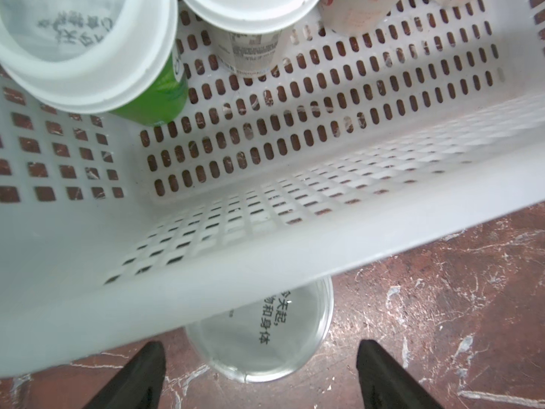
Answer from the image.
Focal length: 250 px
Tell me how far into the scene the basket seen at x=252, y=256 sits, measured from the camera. about 7.1 cm
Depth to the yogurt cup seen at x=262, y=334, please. about 11.8 cm
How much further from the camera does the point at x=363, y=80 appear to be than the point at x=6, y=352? about 11.4 cm
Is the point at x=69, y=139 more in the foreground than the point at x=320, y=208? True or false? false
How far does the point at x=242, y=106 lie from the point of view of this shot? about 17.3 cm
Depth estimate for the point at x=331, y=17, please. about 16.4 cm
